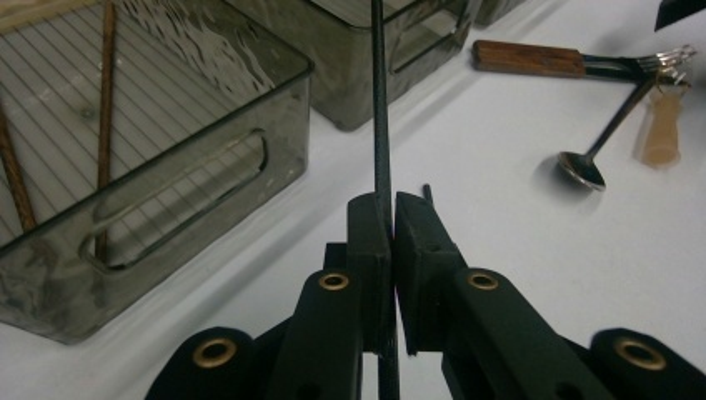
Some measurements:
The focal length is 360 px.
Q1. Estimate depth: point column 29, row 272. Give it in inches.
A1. Estimated at 4.6in.

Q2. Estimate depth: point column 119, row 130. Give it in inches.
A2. Estimated at 8.9in.

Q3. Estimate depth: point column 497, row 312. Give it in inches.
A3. Estimated at 2.4in.

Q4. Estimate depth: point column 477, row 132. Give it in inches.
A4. Estimated at 10.4in.

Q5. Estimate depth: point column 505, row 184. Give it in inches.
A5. Estimated at 9.5in.

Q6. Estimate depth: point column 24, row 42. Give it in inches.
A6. Estimated at 10.1in.

